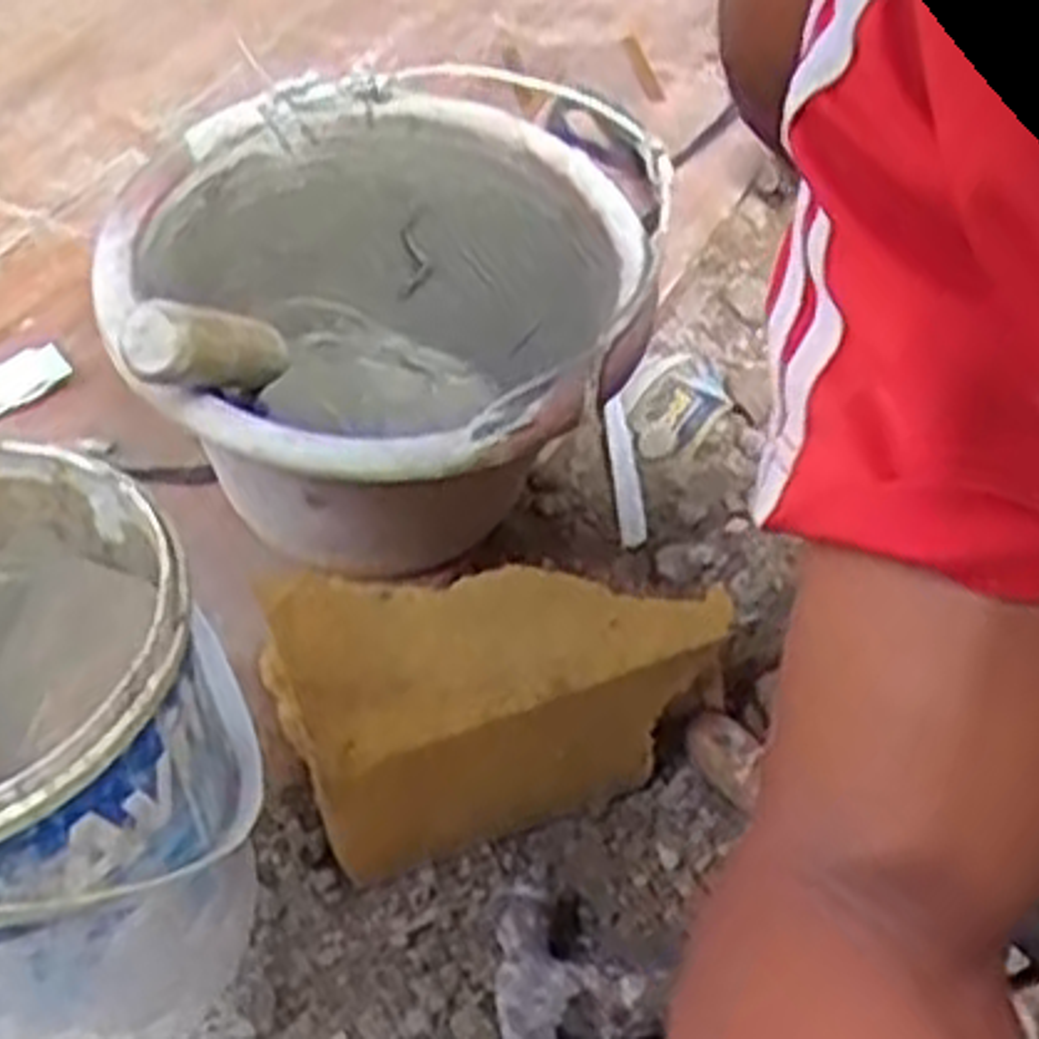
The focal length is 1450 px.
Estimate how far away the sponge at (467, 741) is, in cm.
65.6
